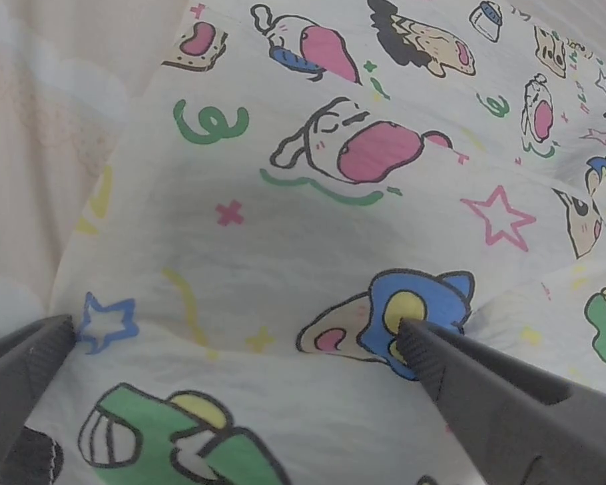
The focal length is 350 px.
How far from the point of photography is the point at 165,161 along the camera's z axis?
3.66 inches

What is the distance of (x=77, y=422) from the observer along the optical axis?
7.5 centimetres

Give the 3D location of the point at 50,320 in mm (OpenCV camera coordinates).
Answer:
(-63, 24, 76)

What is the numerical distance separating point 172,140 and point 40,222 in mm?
45

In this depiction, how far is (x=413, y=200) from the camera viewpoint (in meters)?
0.115

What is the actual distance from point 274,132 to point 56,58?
0.263ft

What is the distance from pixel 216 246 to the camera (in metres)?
0.092

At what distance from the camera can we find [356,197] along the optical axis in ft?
0.358

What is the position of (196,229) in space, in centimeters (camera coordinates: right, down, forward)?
(-2.9, -0.3, 9.2)

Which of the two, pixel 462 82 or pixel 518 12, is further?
pixel 518 12

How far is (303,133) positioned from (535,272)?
0.326 ft

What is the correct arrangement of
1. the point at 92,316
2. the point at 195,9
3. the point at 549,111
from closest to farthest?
the point at 92,316
the point at 195,9
the point at 549,111

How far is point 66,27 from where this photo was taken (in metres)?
0.088

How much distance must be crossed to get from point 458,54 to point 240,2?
0.376 ft

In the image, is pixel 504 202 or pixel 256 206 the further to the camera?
pixel 504 202

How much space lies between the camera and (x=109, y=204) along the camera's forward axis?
86 millimetres

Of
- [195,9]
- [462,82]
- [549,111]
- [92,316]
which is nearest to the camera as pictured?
[92,316]

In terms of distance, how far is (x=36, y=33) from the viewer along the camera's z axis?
8.3cm

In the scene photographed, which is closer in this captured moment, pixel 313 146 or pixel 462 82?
pixel 313 146

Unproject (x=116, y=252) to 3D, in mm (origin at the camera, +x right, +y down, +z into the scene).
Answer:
(-49, 4, 85)

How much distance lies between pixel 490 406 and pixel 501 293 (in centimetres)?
5.6

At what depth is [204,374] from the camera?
8.4 cm
